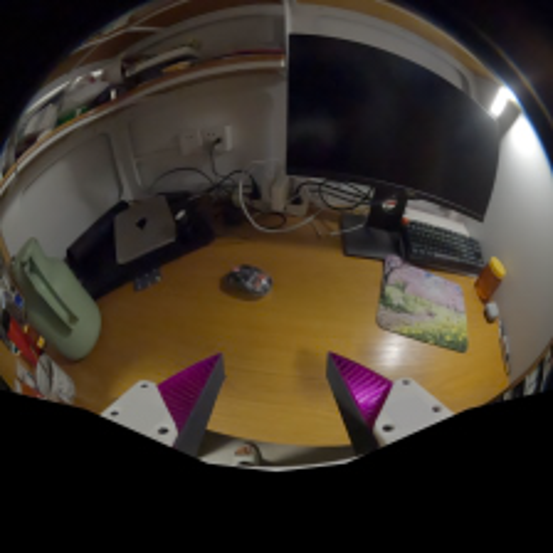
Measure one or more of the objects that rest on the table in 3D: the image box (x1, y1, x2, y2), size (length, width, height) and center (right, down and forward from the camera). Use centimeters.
computer mouse: [222, 264, 272, 299], [10.6, 5.8, 3.3], [-6.0, 0.7, 43.4] cm

